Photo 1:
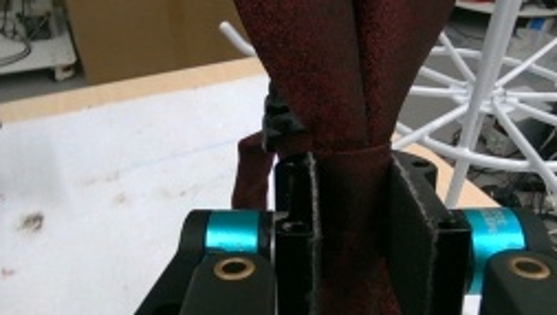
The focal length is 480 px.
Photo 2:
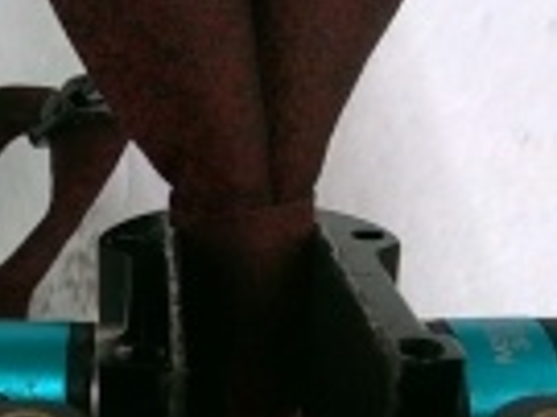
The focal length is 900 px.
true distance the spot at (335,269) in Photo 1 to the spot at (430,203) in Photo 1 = 0.031 metres
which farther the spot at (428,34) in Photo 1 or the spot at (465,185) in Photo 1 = the spot at (465,185) in Photo 1
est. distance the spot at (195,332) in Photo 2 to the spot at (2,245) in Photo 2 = 0.067 metres
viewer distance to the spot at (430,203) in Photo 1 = 0.083 metres
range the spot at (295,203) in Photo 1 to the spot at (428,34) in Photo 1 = 0.042 metres
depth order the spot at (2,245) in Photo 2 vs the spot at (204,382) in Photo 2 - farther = the spot at (2,245) in Photo 2
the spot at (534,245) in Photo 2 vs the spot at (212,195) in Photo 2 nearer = the spot at (212,195) in Photo 2
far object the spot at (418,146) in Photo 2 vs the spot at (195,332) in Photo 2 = the spot at (418,146) in Photo 2
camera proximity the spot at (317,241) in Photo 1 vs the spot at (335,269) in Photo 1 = the spot at (317,241) in Photo 1
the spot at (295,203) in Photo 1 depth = 0.090 metres
